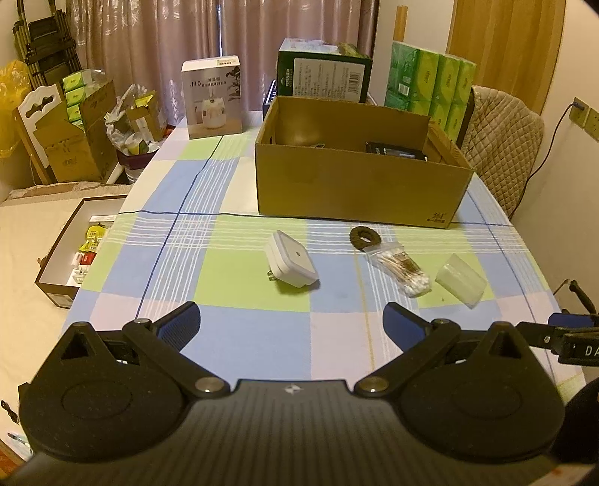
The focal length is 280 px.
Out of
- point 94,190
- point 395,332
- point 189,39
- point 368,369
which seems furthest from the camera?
point 189,39

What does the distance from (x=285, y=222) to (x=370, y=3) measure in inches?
55.84

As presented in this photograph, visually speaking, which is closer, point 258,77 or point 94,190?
point 94,190

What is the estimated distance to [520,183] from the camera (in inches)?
32.08

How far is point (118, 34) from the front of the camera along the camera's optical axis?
1.091 metres

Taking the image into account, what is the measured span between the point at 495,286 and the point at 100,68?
84.01 inches

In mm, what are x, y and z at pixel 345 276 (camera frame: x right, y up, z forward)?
(72, -53, 376)

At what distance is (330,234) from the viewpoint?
0.433 meters

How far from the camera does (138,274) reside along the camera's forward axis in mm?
357

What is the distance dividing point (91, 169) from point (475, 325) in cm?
136.4

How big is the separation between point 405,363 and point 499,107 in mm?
987

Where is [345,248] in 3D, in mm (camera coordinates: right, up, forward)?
(78, -17, 413)

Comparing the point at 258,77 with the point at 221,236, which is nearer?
the point at 221,236

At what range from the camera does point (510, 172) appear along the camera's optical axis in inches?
31.34

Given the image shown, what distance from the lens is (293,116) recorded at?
1.755ft

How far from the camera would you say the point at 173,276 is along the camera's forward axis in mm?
361

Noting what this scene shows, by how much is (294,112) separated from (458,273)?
1.395 ft

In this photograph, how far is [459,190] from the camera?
0.388 m

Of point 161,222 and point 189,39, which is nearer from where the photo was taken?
point 161,222

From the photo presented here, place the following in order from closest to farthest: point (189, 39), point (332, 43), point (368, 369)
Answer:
point (368, 369), point (332, 43), point (189, 39)

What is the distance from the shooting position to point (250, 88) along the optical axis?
146.6 cm

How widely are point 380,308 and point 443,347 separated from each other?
0.281 meters

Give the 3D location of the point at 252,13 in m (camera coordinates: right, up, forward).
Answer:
(-0.219, 1.209, 1.137)
